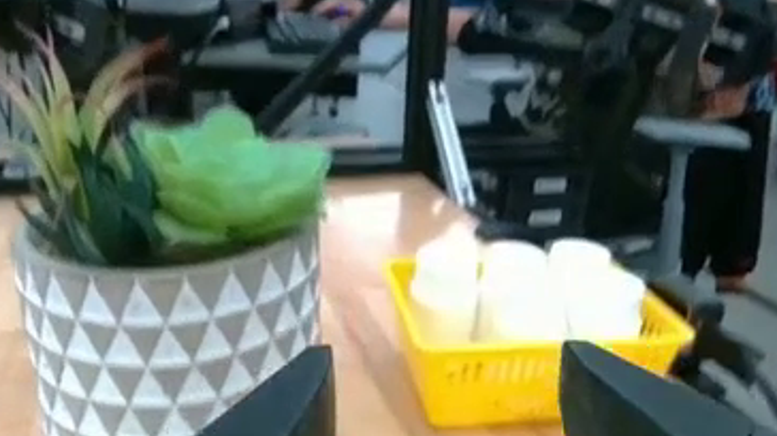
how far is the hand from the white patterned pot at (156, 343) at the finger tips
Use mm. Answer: 174 millimetres
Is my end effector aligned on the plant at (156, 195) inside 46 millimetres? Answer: No
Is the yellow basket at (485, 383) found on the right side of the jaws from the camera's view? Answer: Yes
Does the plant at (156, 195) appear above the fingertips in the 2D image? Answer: Yes
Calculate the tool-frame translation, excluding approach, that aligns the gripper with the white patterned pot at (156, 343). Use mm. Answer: Left by 93 millimetres; down by 66 millimetres
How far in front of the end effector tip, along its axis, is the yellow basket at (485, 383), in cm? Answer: 21.9 centimetres
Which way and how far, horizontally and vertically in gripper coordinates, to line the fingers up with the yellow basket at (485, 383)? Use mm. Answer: Right by 45 millimetres; down by 136 millimetres
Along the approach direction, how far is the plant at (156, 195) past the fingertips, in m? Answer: 0.150 metres
